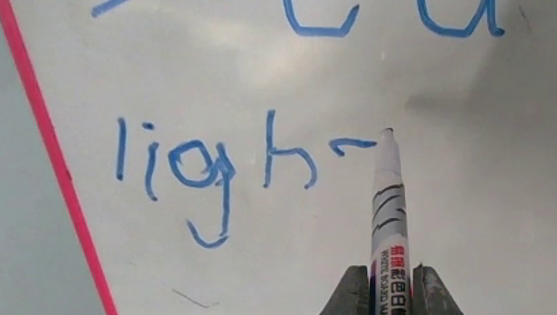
Q1. How far is the surface at [491, 54] from where the picture was taken (centimeters)? Answer in JSON.
A1. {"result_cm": 20.1}

Q2. Say the depth of the surface at [147, 86]. Give it in centimeters. Answer in JSON.
A2. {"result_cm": 23.3}

Q3. Measured from the camera, is the surface at [324, 42] farther than the white marker at [388, 190]? Answer in JSON.
A3. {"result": true}

Q4. Please tell me the depth of the surface at [349, 186] as seen from the camera. Give it in centimeters. Answer in JSON.
A4. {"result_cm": 24.2}

Q5. Of the surface at [281, 272] and the surface at [109, 4], which has the smaller depth? Answer in JSON.
A5. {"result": "surface at [109, 4]"}

Q6. Determine the distance from the surface at [281, 272] to the white marker at [388, 190]. Give it in centimeters. Answer in JSON.
A6. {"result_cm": 11.9}

